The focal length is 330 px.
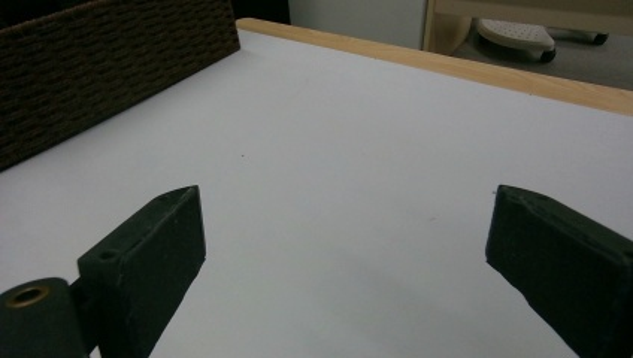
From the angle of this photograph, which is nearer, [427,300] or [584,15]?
[427,300]

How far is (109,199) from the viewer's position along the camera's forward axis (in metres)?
0.308

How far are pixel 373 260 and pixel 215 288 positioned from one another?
4.49 inches

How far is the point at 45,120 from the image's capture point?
0.365 m

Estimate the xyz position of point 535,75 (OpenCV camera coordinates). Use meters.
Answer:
(0.278, -0.131, 0.408)

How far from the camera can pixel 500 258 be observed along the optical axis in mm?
92

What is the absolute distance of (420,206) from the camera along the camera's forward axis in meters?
0.263

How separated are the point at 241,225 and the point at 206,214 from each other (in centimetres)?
3.7

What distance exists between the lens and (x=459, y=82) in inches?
15.33

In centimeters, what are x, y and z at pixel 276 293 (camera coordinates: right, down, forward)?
(-2.7, 7.8, 22.2)

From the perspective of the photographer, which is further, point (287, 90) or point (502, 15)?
point (502, 15)

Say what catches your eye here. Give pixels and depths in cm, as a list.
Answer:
- basket (105, 67): 39.0 cm

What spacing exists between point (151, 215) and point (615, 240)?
0.101 meters

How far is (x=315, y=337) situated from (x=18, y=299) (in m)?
0.169

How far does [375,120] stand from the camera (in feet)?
1.162

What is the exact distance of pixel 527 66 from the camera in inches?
59.30

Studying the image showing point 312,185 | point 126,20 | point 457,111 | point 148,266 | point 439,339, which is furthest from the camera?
point 126,20

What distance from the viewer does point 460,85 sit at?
1.265ft
